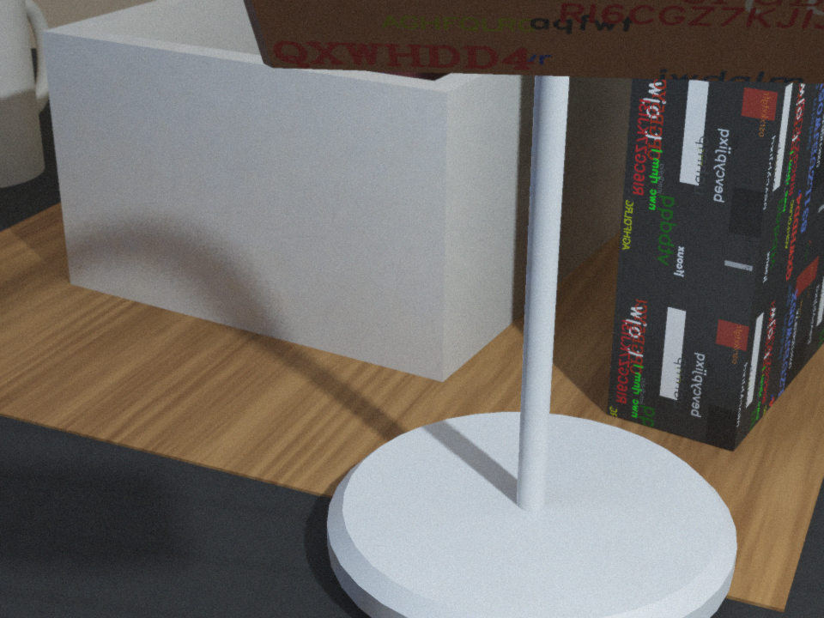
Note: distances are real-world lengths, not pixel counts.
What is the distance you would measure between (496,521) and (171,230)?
23.6 centimetres

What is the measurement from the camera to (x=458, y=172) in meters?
0.504

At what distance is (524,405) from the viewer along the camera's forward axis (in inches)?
15.68

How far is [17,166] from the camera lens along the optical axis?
751 mm

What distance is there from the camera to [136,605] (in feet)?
1.312

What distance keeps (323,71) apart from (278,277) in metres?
0.094

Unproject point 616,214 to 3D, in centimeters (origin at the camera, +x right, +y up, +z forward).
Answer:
(10.6, 4.9, 67.7)

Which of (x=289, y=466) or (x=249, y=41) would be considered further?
(x=249, y=41)

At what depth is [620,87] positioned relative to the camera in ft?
2.106

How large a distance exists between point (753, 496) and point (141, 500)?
212mm

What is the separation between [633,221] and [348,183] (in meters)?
0.116

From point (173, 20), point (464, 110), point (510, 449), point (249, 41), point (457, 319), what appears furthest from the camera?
point (249, 41)

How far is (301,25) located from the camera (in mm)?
183

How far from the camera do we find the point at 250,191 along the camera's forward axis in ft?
1.789

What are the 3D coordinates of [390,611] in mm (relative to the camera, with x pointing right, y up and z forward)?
(-6, -87, 377)

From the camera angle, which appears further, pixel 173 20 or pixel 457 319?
pixel 173 20

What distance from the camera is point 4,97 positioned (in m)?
0.732

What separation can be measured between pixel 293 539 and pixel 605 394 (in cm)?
15.3

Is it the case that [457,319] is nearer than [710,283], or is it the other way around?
[710,283]

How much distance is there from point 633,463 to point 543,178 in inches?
5.00

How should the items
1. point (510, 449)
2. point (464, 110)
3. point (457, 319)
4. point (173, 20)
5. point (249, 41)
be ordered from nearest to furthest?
point (510, 449) → point (464, 110) → point (457, 319) → point (173, 20) → point (249, 41)

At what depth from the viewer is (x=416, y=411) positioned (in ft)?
1.669

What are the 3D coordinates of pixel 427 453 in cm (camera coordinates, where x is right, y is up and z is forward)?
(0.5, -4.9, 44.5)
